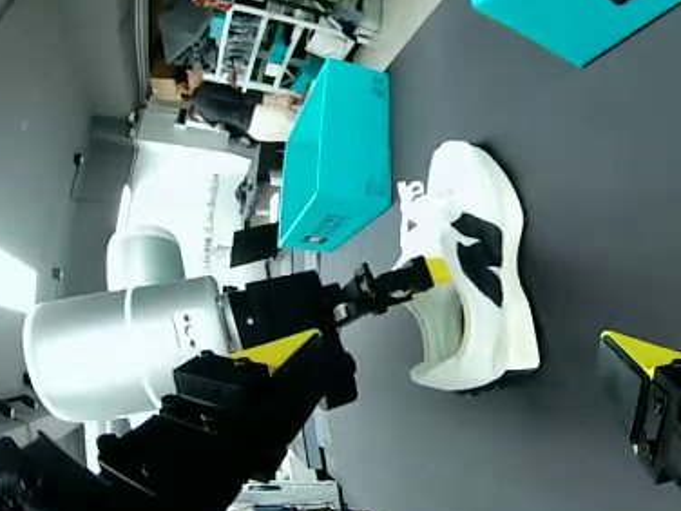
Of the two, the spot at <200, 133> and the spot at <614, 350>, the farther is the spot at <200, 133>.
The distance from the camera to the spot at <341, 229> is 80.8 centimeters.
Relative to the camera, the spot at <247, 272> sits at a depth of 229.2 centimeters.
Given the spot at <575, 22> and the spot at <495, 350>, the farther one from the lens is the spot at <495, 350>.
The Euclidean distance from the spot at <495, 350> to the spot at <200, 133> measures 528.4 centimeters.
